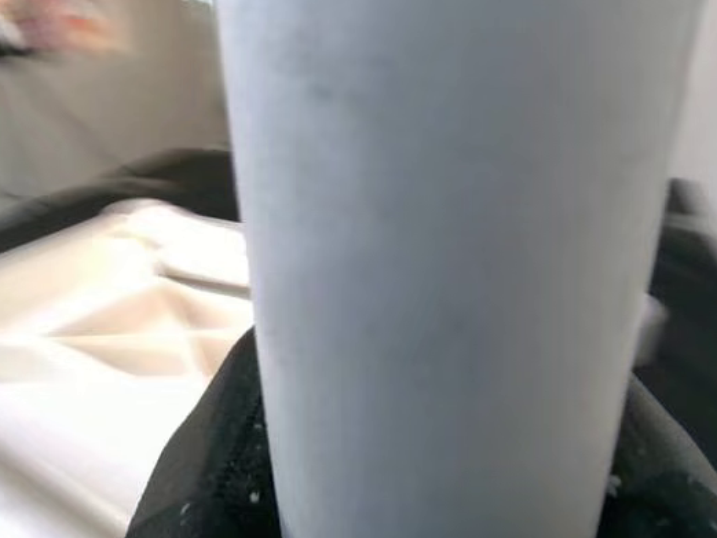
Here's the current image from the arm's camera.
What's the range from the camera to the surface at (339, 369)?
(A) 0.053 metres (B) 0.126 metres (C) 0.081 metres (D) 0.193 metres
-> A
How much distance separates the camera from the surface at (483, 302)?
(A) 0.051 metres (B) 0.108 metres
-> A
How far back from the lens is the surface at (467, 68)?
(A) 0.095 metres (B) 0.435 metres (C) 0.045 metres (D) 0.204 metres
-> C
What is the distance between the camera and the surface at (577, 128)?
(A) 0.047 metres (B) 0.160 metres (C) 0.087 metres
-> A
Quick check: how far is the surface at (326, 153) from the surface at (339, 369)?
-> 0.020 metres
